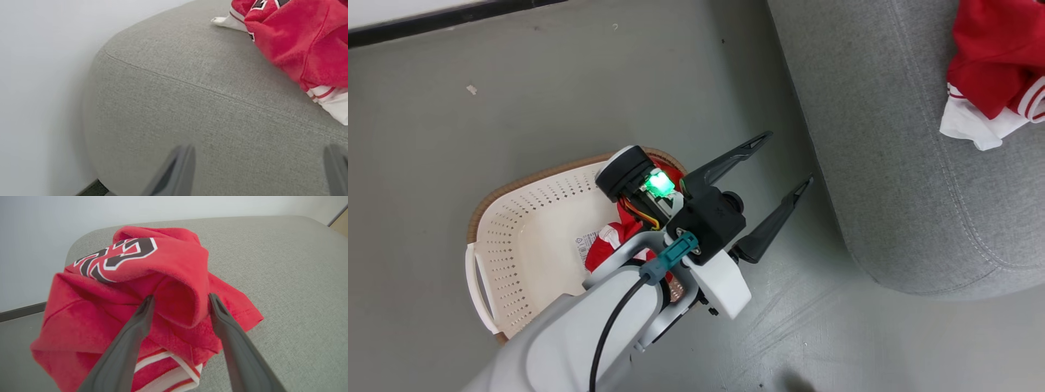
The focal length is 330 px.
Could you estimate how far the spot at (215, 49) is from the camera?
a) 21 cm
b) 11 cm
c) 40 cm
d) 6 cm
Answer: c
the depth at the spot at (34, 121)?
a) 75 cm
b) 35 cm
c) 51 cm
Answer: c
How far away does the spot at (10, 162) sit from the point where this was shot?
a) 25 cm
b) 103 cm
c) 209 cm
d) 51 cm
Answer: d
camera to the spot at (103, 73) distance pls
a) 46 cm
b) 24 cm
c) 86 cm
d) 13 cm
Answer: a
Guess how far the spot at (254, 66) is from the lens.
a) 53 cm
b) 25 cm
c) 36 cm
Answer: c
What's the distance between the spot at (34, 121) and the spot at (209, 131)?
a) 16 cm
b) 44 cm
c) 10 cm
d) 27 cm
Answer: d
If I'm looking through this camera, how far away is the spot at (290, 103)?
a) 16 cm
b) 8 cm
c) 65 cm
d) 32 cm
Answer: d
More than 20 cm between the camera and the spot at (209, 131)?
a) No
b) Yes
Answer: b
